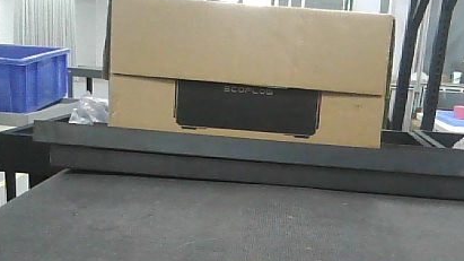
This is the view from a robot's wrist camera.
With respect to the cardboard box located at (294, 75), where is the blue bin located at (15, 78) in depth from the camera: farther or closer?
farther
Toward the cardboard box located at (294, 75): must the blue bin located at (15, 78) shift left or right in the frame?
right
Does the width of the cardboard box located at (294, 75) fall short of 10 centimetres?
No.
